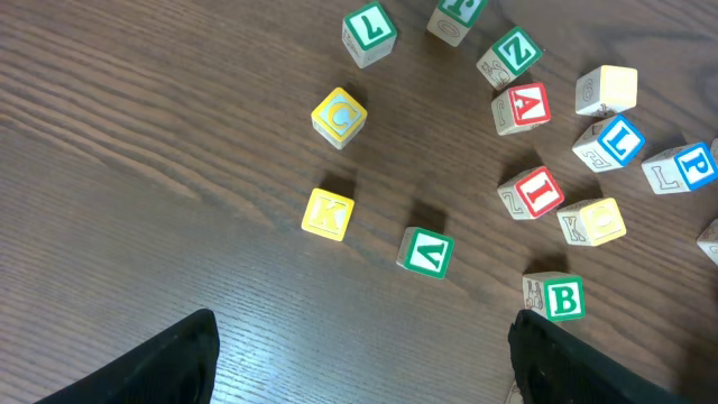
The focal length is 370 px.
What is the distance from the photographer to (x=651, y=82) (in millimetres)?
312

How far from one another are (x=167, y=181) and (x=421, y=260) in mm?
197

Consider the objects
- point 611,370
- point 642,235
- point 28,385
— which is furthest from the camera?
point 642,235

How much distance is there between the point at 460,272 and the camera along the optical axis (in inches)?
11.32

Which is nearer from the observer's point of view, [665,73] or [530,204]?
[530,204]

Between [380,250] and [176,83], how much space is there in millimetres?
203

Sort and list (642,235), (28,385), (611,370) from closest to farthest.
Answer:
(611,370) → (28,385) → (642,235)

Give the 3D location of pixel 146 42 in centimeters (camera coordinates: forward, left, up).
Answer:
(27.9, 16.7, 12.4)

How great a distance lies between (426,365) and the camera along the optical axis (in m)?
0.281

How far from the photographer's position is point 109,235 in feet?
0.878

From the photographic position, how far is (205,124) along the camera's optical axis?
27.9cm

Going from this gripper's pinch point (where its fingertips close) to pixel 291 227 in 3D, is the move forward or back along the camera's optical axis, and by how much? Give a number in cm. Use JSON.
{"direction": "forward", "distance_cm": 18.4}

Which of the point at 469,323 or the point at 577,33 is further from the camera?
the point at 577,33

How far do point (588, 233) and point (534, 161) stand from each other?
70 millimetres

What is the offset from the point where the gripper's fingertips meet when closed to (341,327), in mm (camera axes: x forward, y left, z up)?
(182, 15, -61)

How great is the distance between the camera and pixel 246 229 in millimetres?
276

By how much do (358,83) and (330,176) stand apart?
0.078m

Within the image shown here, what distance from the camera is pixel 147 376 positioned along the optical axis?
0.070 m

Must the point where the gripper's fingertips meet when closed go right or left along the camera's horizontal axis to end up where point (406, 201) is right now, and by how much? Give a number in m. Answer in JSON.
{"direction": "right", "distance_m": 0.036}

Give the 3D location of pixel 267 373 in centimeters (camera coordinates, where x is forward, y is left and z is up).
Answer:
(27.1, 7.1, -12.8)

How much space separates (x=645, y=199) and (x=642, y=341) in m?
0.118

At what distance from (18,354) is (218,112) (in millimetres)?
223

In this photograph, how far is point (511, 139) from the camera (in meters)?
0.298

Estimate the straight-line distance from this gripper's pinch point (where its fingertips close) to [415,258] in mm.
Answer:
165

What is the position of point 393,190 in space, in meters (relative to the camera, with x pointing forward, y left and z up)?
(0.287, -0.025, 0.010)

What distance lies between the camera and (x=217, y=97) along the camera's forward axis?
0.920 feet

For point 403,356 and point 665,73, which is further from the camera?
point 665,73
